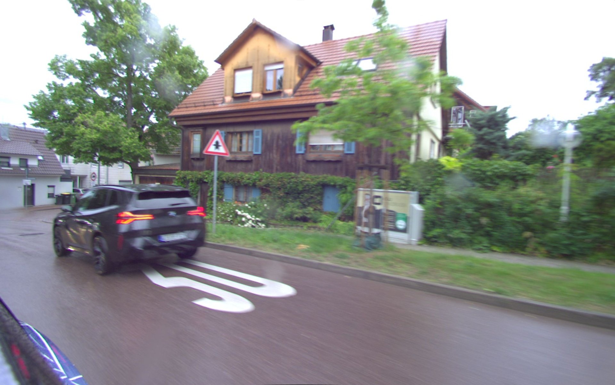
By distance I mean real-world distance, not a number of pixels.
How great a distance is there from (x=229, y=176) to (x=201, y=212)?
10006 millimetres

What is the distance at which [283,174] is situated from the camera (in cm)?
1423

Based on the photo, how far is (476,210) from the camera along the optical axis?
868 centimetres

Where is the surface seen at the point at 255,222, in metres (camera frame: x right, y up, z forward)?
(-1.95, -1.25, 13.20)

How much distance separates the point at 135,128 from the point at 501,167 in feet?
77.4

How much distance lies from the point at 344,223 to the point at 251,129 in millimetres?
6874

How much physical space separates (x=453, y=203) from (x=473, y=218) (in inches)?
28.0

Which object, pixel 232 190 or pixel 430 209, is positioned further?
pixel 232 190

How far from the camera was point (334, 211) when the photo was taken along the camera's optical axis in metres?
13.4

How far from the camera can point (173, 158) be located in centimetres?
2824

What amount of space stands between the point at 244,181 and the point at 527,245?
1118cm

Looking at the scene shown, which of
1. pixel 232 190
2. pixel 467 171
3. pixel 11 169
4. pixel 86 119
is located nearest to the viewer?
pixel 467 171

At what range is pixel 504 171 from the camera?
10230 mm

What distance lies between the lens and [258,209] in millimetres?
13668

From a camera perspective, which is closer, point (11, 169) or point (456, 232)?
point (456, 232)

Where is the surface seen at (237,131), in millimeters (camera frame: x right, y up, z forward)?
(-3263, 2913, 15916)

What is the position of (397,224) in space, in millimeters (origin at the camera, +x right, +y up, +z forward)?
(2795, -961, 9457)

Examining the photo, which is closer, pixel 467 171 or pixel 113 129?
pixel 467 171

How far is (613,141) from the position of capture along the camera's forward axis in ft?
31.4

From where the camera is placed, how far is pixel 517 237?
8378 mm

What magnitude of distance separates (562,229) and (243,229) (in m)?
8.25

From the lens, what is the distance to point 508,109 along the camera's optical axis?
11.9 meters

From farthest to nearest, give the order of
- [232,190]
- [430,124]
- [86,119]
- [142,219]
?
[86,119] > [232,190] > [430,124] > [142,219]
